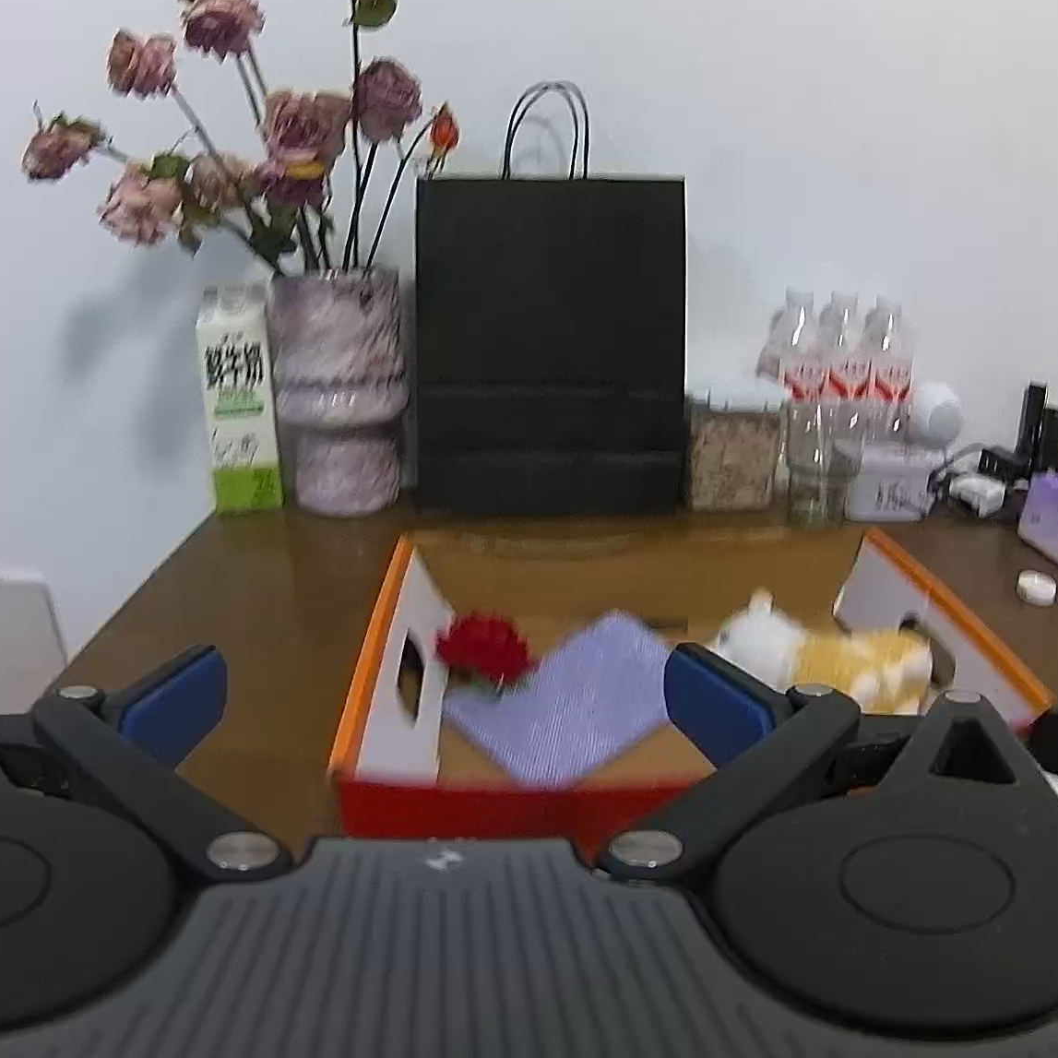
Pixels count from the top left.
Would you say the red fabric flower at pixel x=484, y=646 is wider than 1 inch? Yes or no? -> yes
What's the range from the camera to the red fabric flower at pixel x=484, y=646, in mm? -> 404 millimetres
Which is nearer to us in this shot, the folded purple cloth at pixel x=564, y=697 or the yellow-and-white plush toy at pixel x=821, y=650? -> the yellow-and-white plush toy
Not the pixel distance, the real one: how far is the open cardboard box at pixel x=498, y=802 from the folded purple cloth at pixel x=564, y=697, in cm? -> 16.1 centimetres
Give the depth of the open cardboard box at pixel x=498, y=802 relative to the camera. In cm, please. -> 23.2 centimetres
